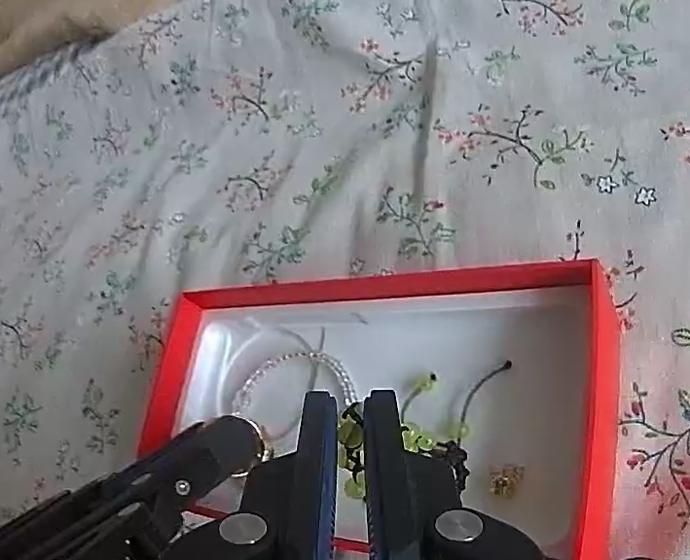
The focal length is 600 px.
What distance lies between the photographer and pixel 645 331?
0.208m

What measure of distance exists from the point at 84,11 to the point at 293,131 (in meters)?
0.291

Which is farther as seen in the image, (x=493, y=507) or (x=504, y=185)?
(x=504, y=185)

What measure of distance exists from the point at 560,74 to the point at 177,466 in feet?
0.871

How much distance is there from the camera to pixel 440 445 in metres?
0.191

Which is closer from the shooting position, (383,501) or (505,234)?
(383,501)

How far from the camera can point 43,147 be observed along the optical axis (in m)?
0.566

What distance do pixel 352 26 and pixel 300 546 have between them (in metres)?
0.364

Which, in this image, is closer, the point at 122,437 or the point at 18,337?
the point at 122,437

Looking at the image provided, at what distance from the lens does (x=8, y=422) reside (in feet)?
1.197

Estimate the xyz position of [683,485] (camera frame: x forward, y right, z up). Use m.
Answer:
(0.175, 0.117, -0.072)

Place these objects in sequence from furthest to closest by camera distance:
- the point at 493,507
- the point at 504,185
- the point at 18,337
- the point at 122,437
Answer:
the point at 18,337
the point at 122,437
the point at 504,185
the point at 493,507

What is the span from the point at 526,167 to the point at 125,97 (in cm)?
38.1

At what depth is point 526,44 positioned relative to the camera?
1.063 feet

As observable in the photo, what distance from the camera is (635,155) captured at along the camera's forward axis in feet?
0.782

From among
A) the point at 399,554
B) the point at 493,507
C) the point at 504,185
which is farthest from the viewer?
the point at 504,185

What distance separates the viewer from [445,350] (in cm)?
20.4

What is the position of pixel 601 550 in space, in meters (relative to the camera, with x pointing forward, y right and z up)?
(0.163, 0.081, -0.086)

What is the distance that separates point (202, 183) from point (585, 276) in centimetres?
29.2

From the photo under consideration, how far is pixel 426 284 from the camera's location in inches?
7.99

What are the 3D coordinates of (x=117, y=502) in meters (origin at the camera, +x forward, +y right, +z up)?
(0.157, -0.066, -0.065)

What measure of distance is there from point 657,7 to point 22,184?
61.4 cm

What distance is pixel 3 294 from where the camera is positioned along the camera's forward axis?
0.453 meters
